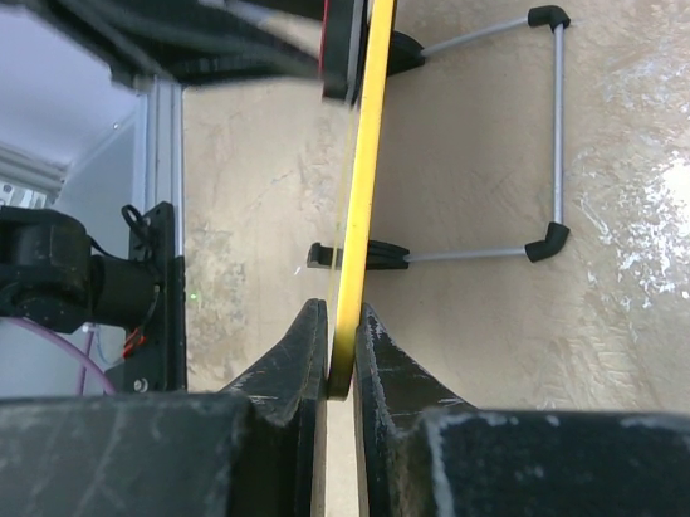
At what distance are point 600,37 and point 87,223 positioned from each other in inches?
23.82

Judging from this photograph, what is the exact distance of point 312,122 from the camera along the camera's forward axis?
0.413 m

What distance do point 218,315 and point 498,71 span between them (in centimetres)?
29.2

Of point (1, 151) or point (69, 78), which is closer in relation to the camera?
point (69, 78)

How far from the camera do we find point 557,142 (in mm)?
275

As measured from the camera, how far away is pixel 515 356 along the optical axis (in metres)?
0.263

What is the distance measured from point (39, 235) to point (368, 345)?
0.364m

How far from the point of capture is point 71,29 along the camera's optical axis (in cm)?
17.3

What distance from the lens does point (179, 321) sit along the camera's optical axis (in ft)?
1.503

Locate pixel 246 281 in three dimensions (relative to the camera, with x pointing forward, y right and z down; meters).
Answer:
(0.417, -0.082, 0.019)

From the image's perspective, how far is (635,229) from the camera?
0.791 feet

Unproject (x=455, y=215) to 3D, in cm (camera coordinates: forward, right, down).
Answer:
(30.7, 6.9, -2.7)

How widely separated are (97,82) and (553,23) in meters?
0.538

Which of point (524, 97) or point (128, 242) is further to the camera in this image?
point (128, 242)

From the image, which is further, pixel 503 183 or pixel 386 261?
pixel 386 261

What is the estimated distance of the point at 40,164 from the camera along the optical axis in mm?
708

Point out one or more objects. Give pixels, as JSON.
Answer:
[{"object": "thin wire stand", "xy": [559, 132]}]

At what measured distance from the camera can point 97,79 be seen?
601 millimetres
